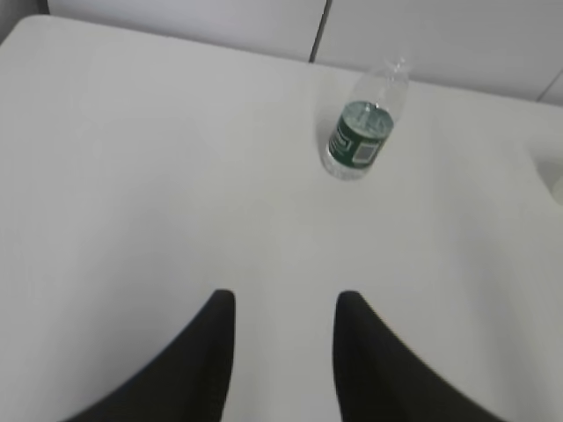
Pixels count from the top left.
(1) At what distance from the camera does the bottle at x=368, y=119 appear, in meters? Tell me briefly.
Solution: Along the camera's viewing axis, the bottle at x=368, y=119 is 0.439m out.
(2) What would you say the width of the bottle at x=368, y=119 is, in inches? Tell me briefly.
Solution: The true width of the bottle at x=368, y=119 is 2.1in.
